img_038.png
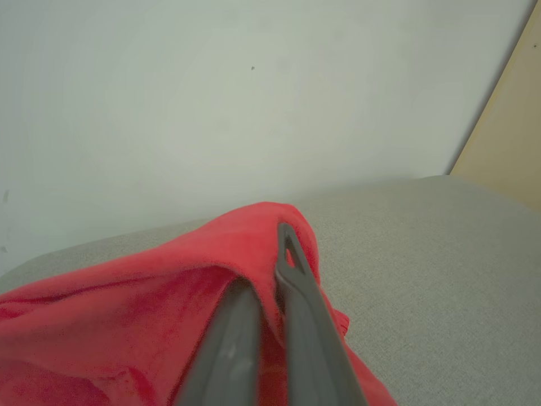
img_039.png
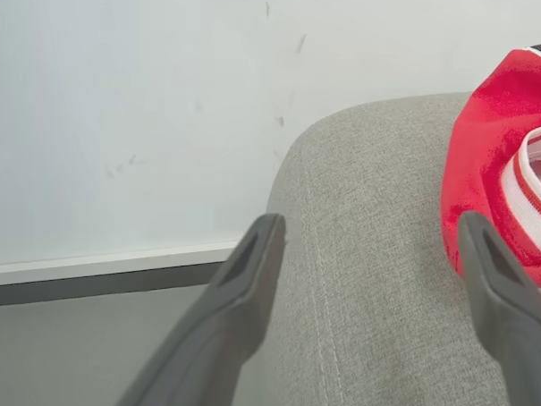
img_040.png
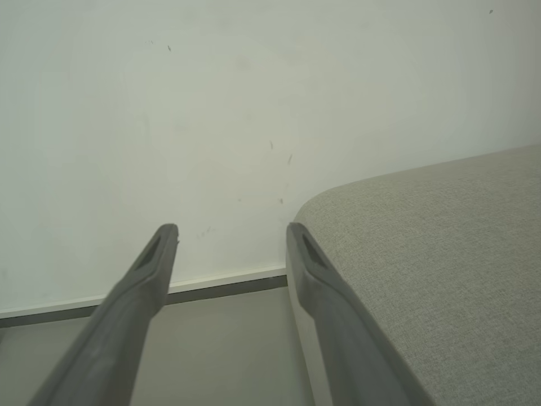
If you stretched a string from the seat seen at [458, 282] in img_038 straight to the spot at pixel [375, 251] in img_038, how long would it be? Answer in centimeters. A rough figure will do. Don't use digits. Ten centimetres.
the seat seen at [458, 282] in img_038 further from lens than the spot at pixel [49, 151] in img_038 Nope.
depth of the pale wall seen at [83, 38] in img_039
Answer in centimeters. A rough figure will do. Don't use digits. Forty-seven centimetres.
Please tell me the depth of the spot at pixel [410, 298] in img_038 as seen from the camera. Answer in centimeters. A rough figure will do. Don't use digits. Twenty-eight centimetres.
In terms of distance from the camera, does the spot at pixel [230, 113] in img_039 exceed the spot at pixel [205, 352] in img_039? Yep.
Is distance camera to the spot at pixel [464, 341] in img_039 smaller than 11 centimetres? Nope.
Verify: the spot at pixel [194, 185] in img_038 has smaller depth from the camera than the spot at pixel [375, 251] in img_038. Nope.
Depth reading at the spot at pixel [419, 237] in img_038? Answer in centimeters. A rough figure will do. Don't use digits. Thirty-eight centimetres.
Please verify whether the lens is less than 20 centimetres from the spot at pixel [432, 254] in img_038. Nope.
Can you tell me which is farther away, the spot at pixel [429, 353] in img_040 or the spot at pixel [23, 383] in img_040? The spot at pixel [23, 383] in img_040.
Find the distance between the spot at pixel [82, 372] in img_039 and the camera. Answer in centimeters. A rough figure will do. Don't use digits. Fifty-nine centimetres.
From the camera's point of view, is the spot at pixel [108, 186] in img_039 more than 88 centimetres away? Nope.
